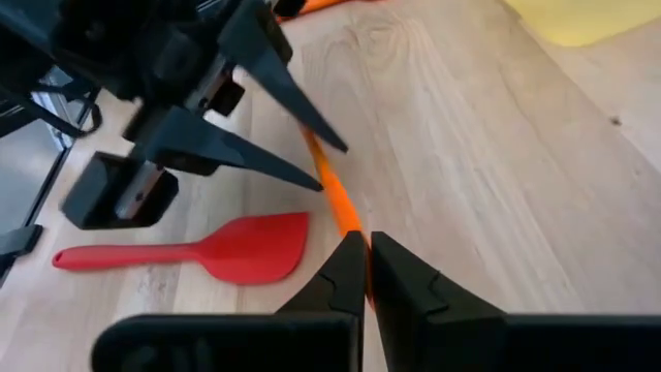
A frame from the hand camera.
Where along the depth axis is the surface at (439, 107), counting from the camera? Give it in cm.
That's 18.6 cm.
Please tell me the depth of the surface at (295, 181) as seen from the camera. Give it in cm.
17.2 cm from the camera.
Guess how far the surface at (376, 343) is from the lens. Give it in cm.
That's 13.5 cm.
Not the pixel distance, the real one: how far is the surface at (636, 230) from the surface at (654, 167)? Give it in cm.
Around 2.9 cm.
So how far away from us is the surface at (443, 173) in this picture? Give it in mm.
I'd estimate 163 mm.
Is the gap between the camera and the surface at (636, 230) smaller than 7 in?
yes
